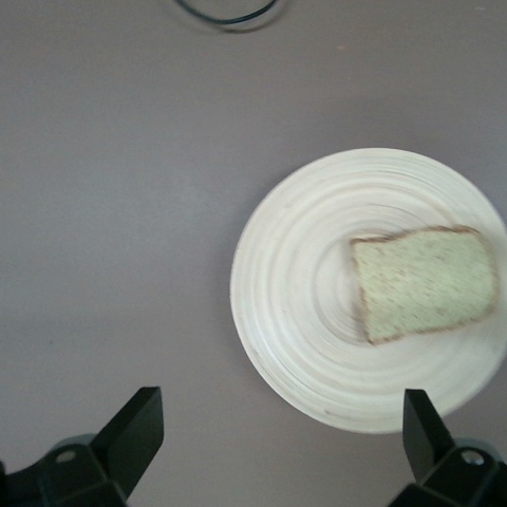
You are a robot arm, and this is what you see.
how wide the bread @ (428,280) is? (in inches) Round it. about 5 inches
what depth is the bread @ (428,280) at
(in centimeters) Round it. about 43 centimeters
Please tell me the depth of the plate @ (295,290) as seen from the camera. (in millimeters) about 460 millimeters
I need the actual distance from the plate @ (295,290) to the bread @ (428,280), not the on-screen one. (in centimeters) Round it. about 14 centimeters
